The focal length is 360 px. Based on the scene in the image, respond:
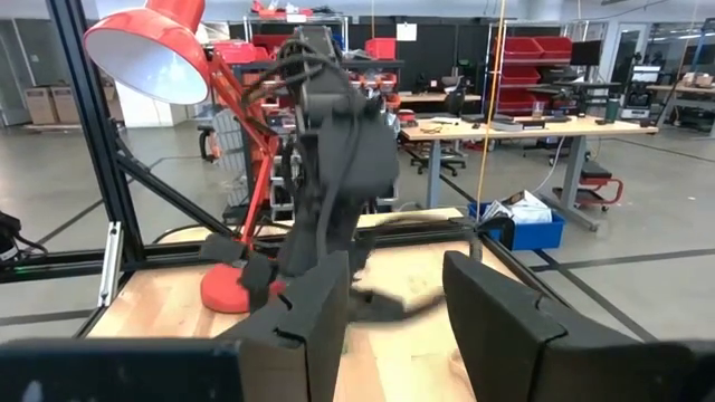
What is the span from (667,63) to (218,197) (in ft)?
20.197

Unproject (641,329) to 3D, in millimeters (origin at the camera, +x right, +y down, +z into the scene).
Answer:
(1352, 602, 1715)

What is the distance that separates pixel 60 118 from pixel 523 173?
655.4 centimetres

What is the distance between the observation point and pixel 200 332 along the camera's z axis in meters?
0.543

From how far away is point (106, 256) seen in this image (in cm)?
63.6

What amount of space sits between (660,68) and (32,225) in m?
7.418

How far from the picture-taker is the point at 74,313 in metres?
1.854

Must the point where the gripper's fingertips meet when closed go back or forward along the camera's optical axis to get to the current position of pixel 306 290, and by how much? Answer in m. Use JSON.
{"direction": "back", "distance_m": 0.032}

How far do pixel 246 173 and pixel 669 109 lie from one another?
6.354 metres

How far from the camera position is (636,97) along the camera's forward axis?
16.713 ft

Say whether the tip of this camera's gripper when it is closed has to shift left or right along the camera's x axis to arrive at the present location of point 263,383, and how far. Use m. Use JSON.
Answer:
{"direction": "left", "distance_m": 0.021}

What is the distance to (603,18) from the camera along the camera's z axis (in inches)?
197.31

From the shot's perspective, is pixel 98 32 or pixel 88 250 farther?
pixel 88 250

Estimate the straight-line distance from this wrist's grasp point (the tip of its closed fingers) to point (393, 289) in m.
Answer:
0.547

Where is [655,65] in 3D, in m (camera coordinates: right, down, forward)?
(4.174, -1.956, 5.057)

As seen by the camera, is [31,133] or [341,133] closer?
[341,133]

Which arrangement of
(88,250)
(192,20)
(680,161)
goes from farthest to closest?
(680,161), (88,250), (192,20)

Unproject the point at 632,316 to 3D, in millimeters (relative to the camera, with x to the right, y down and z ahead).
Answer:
(1377, 565, 1803)

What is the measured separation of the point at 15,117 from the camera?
5.305 meters

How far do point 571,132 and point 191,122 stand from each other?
548.5cm

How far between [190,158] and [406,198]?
283.9 cm

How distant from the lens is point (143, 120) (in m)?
5.465

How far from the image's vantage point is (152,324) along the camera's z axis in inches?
21.96

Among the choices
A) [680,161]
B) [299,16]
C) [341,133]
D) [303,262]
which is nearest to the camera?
[341,133]

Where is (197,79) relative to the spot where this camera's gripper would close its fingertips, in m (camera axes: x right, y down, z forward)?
(-0.194, -0.160, 0.300)

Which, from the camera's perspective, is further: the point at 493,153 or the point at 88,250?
the point at 493,153

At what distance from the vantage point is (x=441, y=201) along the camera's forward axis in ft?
10.474
